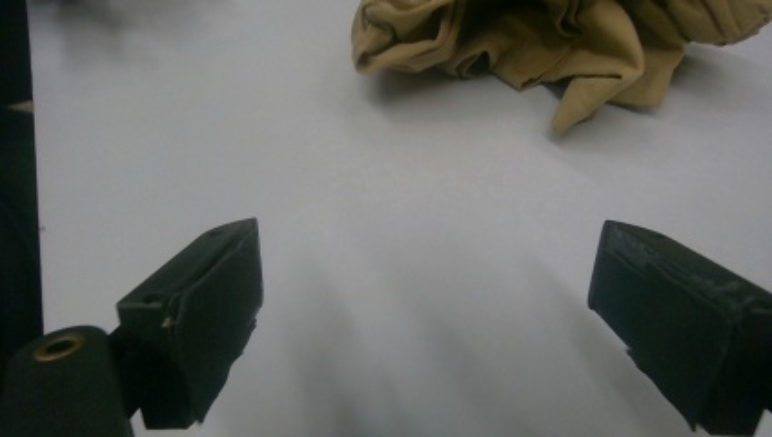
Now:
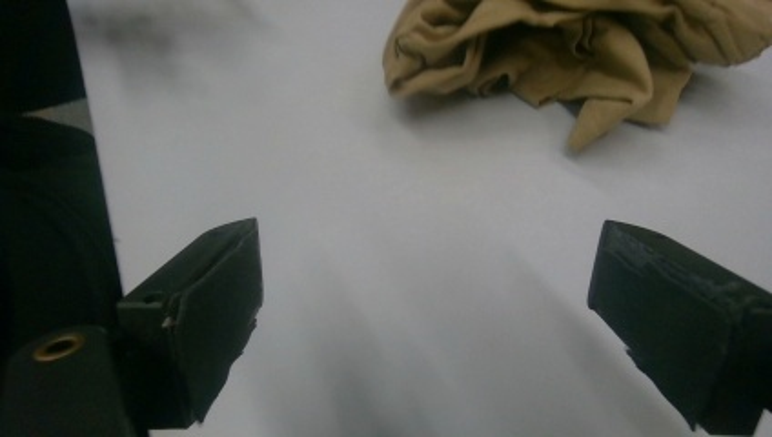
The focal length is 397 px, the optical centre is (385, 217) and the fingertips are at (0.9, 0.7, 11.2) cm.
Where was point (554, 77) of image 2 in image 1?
[538, 57]
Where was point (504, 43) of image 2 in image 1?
[484, 20]
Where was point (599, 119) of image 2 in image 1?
[586, 98]
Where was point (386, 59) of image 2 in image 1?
[355, 33]
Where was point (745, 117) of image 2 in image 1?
[741, 101]
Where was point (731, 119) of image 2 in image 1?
[726, 103]
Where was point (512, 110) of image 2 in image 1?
[494, 93]
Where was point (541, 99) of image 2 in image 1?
[524, 81]
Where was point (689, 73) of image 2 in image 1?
[681, 53]
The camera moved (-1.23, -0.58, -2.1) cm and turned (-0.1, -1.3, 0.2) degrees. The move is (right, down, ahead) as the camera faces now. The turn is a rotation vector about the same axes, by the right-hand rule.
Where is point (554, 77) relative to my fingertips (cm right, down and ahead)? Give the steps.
In image 1: (538, 57)
Lens distortion: small
With the camera's turn undone = (538, 57) rotated by (0.1, 1.3, -0.2) degrees = (548, 54)
Shift in y = 54 - 77 = -23 px
Pixels from centre = 54 - 217 = -163 px
Depth = (focal length * move down - pixels from centre * move ahead) / shift = (397 * (-0.58) - (-163) * (-2.1)) / (-23) = (-230.26 - 342.3) / (-23) = -572.56 / (-23) = 24.9 cm
Right of the camera ~ 10.7 cm
Down from the camera ~ -8.9 cm
From the fingertips = (right, down, depth) - fingertips = (10.7, -8.9, 24.9) - (0.9, 0.7, 11.2) = (9.8, -9.6, 13.7) cm
Would the fingertips close on that exact spot? no
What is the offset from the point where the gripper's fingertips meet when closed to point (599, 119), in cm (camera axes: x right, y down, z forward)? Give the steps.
In image 1: (586, 98)
Lens distortion: small
With the camera's turn undone = (586, 98) rotated by (0.1, 1.3, -0.2) degrees = (597, 95)
Shift in y = 95 - 119 = -24 px
Pixels from centre = 95 - 217 = -122 px
Depth = (focal length * move down - pixels from centre * move ahead) / shift = (397 * (-0.58) - (-122) * (-2.1)) / (-24) = (-230.26 - 256.2) / (-24) = -486.46 / (-24) = 20.3 cm
Right of the camera ~ 11.1 cm
Down from the camera ~ -5.1 cm
From the fingertips = (right, down, depth) - fingertips = (11.1, -5.1, 20.3) - (0.9, 0.7, 11.2) = (10.2, -5.8, 9.1) cm
Would the fingertips close on that exact spot? no
